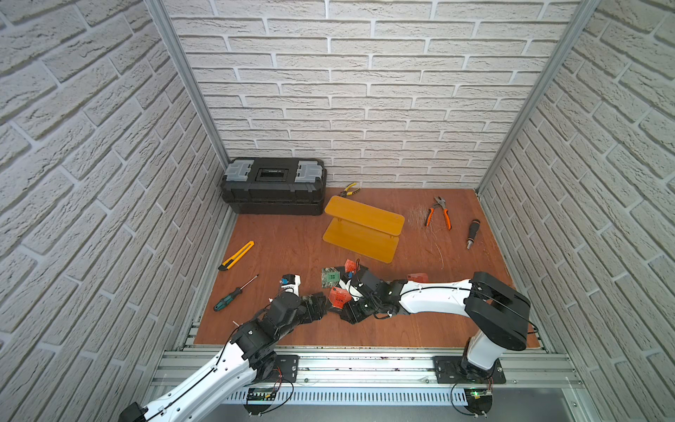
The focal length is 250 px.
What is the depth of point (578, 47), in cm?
75.1
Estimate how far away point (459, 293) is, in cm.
50.7
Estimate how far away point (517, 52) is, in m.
0.809
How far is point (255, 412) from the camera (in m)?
0.693
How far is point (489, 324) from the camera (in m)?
0.451
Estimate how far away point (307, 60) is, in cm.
83.2
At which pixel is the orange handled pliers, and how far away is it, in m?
(439, 202), 1.167 m
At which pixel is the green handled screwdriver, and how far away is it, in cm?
(223, 302), 85.8 cm
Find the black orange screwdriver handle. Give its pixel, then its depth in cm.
(474, 226), 107.8 cm
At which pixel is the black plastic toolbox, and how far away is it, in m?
(260, 185), 1.007 m
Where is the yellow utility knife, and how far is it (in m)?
(227, 264), 0.961 m
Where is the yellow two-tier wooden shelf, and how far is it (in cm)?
(357, 227), 94.2 cm
